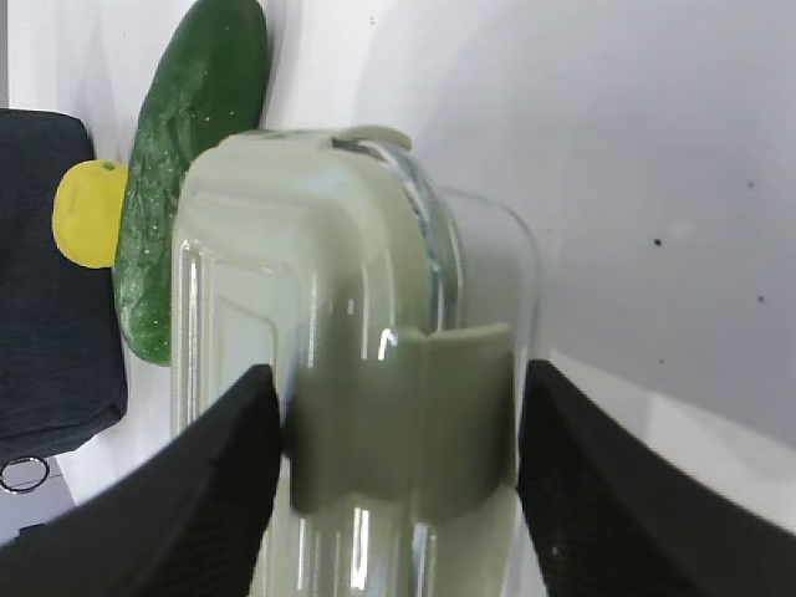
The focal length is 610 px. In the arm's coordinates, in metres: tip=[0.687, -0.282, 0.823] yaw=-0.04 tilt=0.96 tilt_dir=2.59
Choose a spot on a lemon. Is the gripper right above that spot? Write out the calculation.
Lemon: at (90, 195)
Spot straight below the gripper: (394, 403)
Gap right in the picture ~ -0.292 m
Gap up in the picture ~ 0.069 m
Picture right, in the arm's axes = (cos(yaw), sin(yaw)) = (cos(-0.04), sin(-0.04)) = (0.999, -0.040)
Picture up, in the arm's axes = (-sin(yaw), cos(yaw)) = (0.040, 0.999)
Move = gap right * picture right + gap up * picture up = -0.292 * (0.999, -0.040) + 0.069 * (0.040, 0.999) = (-0.289, 0.081) m
Goal = tip + move = (0.687, -0.282) + (-0.289, 0.081) = (0.398, -0.201) m
Distance to move = sqrt((-0.289)**2 + 0.081**2) = 0.300 m
Lined up (within 0.02 m)? 0.300 >= 0.02, so no
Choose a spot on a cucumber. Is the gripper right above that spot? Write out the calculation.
Cucumber: at (205, 93)
Spot straight below the gripper: (394, 403)
Gap right in the picture ~ -0.138 m
Gap up in the picture ~ 0.095 m
Picture right, in the arm's axes = (cos(yaw), sin(yaw)) = (cos(-0.04), sin(-0.04)) = (0.999, -0.040)
Picture up, in the arm's axes = (-sin(yaw), cos(yaw)) = (0.040, 0.999)
Move = gap right * picture right + gap up * picture up = -0.138 * (0.999, -0.040) + 0.095 * (0.040, 0.999) = (-0.134, 0.100) m
Goal = tip + move = (0.687, -0.282) + (-0.134, 0.100) = (0.553, -0.182) m
Distance to move = sqrt((-0.134)**2 + 0.100**2) = 0.167 m
Lined up (within 0.02 m)? 0.167 >= 0.02, so no
